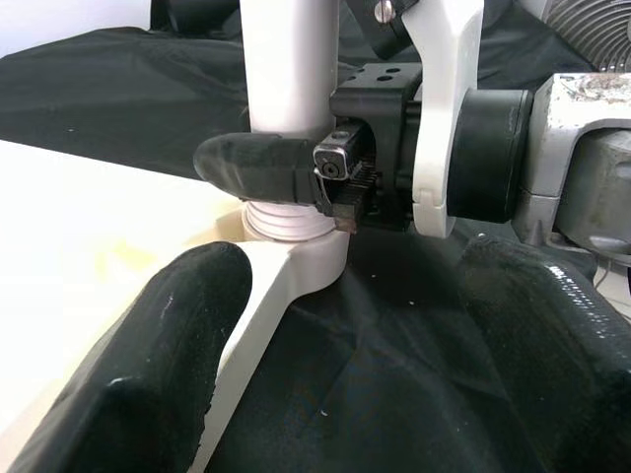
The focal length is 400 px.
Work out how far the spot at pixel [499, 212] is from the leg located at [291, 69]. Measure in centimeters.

8.6

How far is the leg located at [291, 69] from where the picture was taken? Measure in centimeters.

14.1

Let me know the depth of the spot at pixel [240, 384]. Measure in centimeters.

15.6

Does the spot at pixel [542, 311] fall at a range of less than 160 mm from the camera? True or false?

True

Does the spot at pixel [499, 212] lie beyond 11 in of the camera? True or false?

False

